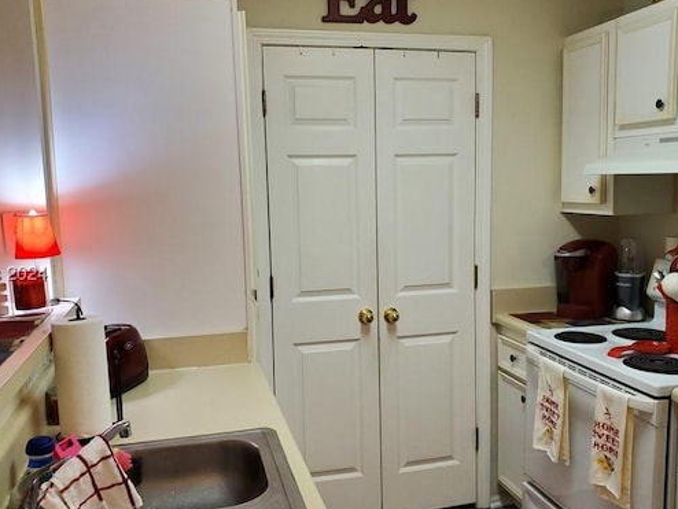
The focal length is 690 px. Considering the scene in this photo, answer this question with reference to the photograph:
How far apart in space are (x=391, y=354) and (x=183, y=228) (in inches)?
50.1

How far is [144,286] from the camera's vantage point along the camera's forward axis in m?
2.28

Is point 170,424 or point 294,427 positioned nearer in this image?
point 170,424

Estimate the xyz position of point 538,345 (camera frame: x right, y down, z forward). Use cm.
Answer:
(79, 36, 271)

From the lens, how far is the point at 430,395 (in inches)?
126

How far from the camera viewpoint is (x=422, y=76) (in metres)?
3.05

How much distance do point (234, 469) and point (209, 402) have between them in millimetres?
346

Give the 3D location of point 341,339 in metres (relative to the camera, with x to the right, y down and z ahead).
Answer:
(0.01, 0.38, 3.09)

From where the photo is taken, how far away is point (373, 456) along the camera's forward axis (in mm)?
3164

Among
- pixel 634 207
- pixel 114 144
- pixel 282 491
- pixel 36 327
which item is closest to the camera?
pixel 282 491

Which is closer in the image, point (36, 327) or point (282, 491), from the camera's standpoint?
point (282, 491)

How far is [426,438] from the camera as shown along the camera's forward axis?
10.5 feet

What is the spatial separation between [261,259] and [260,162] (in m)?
0.41

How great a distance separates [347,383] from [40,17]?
73.9 inches

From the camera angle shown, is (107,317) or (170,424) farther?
(107,317)

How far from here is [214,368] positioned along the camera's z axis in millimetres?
2359

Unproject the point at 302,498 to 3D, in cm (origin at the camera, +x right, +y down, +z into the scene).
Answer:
(-7, 49, 136)

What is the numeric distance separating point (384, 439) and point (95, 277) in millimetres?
1568

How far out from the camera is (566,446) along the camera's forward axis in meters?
2.46

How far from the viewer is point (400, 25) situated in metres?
3.01

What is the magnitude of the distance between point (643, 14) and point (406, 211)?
122 cm

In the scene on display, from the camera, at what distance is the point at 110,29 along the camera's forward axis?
2.18 meters

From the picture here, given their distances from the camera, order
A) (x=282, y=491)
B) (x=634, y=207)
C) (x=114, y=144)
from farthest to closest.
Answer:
(x=634, y=207) > (x=114, y=144) > (x=282, y=491)
